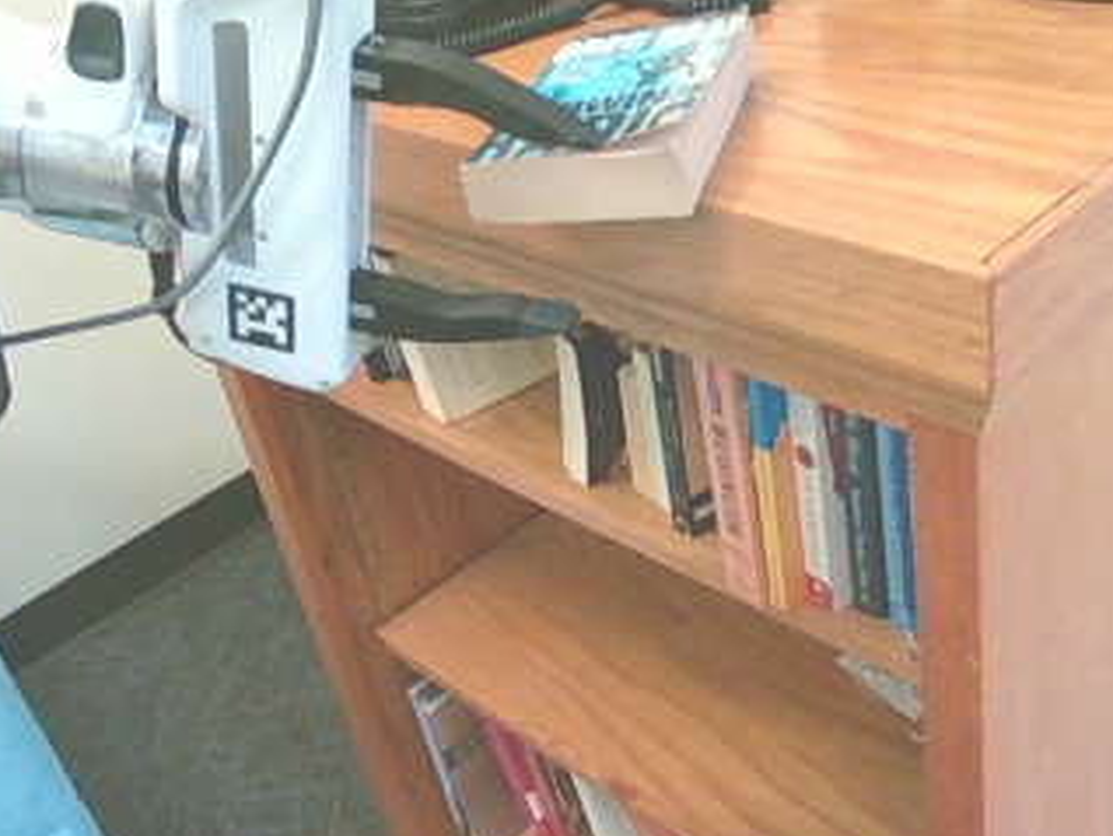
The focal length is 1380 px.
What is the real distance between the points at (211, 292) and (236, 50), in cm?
11.6
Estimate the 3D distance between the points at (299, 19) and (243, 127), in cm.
5.6
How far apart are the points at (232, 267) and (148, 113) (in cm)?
7.6
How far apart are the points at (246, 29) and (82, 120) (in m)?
0.076
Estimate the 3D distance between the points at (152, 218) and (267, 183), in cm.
5.2
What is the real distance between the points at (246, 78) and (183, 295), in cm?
11.6
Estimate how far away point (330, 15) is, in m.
0.518
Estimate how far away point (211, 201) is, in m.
0.578
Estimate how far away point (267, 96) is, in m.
0.542
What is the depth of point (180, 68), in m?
0.536
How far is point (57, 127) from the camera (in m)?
0.543
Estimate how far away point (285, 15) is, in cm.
52.1
